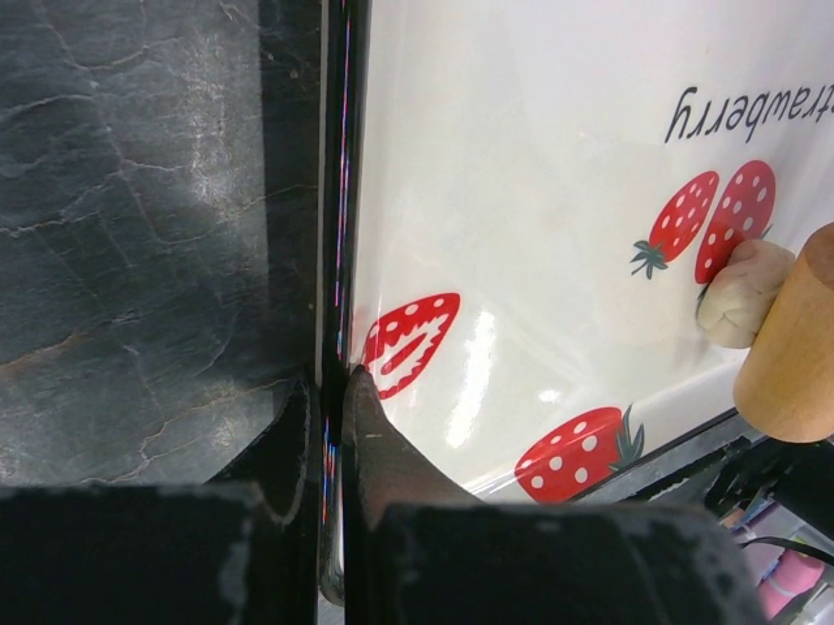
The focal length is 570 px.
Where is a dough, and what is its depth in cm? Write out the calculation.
Pixel: (742, 294)
Edge pixels: (714, 344), (767, 242)
Apparent size = sqrt((767 - 714)**2 + (344 - 242)**2) = 115 px
Real size ~ 4.7 cm
Depth = focal length * real size / apparent size = 570 * 4.7 / 115 = 23.3 cm
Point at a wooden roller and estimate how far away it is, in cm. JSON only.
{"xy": [817, 345], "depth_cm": 20.1}
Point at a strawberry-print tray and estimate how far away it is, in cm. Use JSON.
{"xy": [511, 171], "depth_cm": 14.9}
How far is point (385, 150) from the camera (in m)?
0.126
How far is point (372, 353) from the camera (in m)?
0.156
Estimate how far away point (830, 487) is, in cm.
41.8
